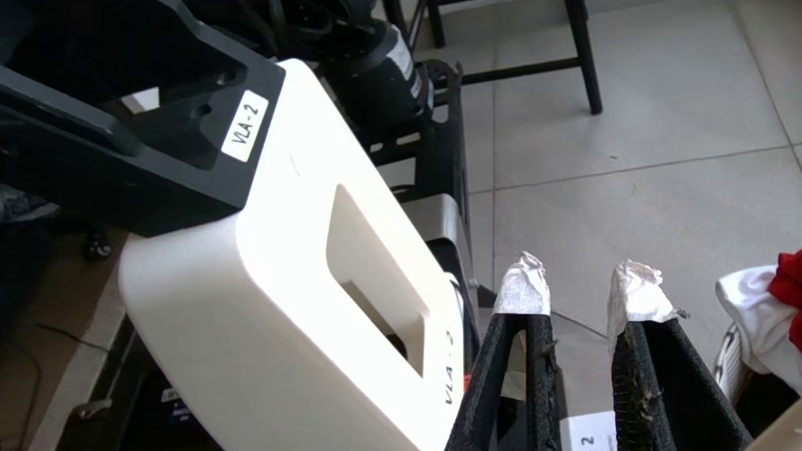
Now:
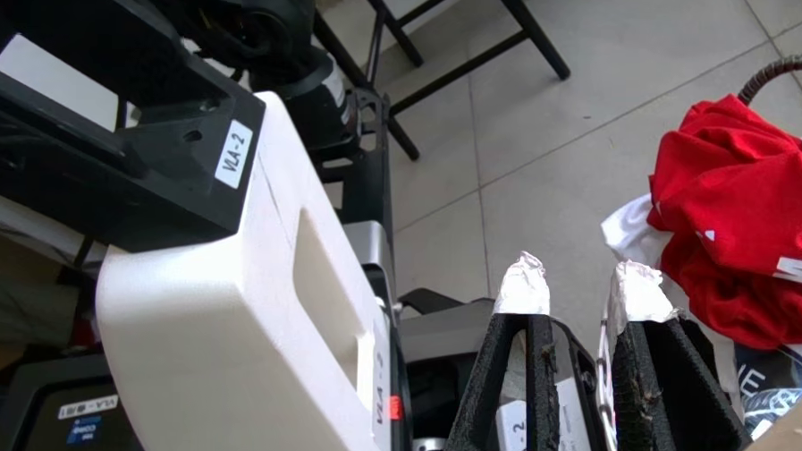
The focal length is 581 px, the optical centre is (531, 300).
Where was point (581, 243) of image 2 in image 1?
[597, 272]
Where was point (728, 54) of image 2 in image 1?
[754, 145]
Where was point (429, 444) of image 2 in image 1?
hidden
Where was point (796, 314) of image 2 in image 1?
out of view
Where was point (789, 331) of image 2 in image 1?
out of view
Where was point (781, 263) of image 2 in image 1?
out of view
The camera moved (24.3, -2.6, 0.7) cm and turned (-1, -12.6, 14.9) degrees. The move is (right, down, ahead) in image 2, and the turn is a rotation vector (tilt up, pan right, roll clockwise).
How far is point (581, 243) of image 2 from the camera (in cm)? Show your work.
In image 1: (597, 272)
Lens distortion: small
With the camera's turn undone = (597, 272) rotated by (1, 12.6, -14.9) degrees = (719, 226)
Disparity in x = 719 - 581 = 138 px
Pixels from centre = 719 - 531 = 188 px
Depth = (focal length * move right - pixels from centre * move ahead) / disparity = (581 * 24.3 - 188 * 0.7) / 138 = (14118.3 - 131.6) / 138 = 13986.7 / 138 = 101.4 cm
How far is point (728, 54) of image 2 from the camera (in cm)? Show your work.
In image 1: (754, 145)
Lens distortion: small
With the camera's turn undone = (754, 145) rotated by (1, 12.6, -14.9) degrees = (860, 40)
Disparity in x = 860 - 728 = 132 px
Pixels from centre = 860 - 531 = 329 px
Depth = (focal length * move right - pixels from centre * move ahead) / disparity = (581 * 24.3 - 329 * 0.7) / 132 = (14118.3 - 230.3) / 132 = 13888 / 132 = 105.2 cm
